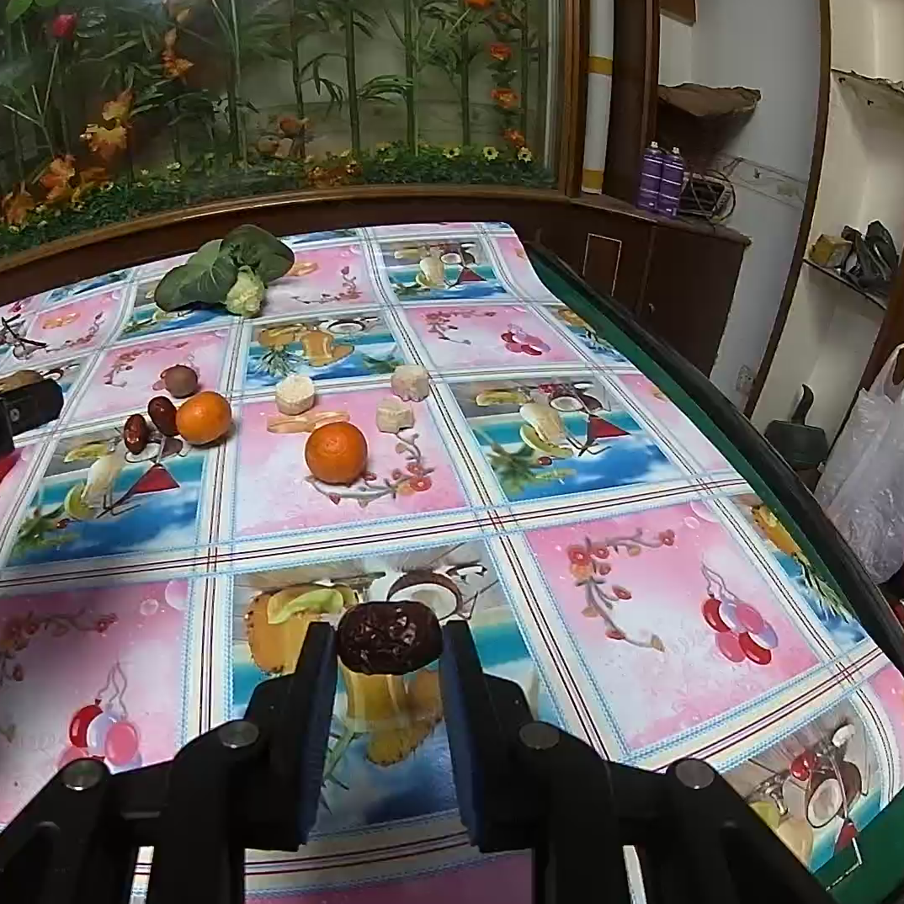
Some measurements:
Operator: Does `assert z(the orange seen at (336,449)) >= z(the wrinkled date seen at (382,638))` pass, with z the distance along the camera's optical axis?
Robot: yes
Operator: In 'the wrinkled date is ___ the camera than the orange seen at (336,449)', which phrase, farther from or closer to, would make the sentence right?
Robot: closer to
